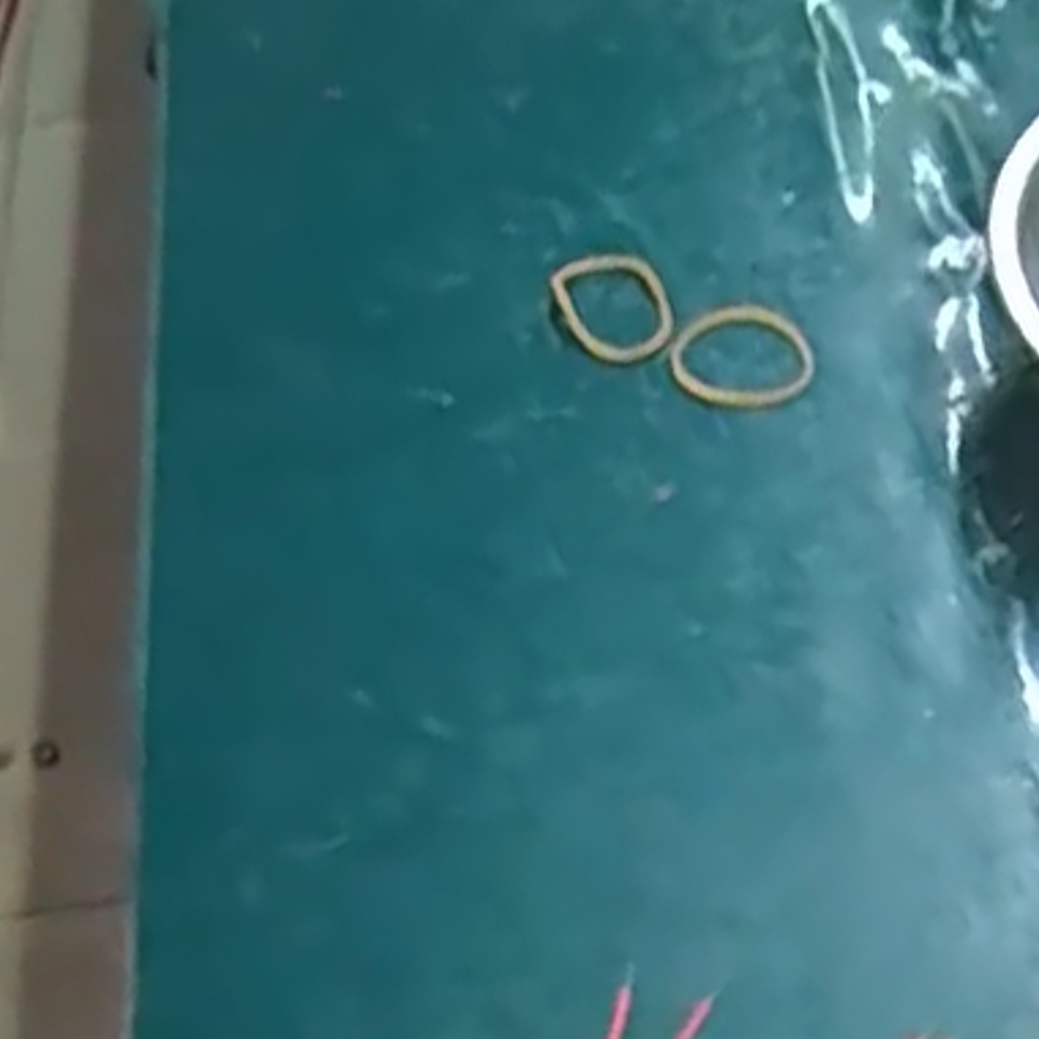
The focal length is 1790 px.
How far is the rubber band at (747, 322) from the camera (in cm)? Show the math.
Endpoints: (666, 358), (815, 358)
Real size ≈ 3.3 cm
Size in the image = 815 - 666 = 149 px
Depth = focal length × real size / size in the image = 1790 × 3.3 / 149 = 39.6 cm
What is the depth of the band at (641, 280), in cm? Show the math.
Endpoints: (551, 308), (672, 308)
Real size ≈ 2.8 cm
Size in the image = 672 - 551 = 121 px
Depth = focal length × real size / size in the image = 1790 × 2.8 / 121 = 41.4 cm
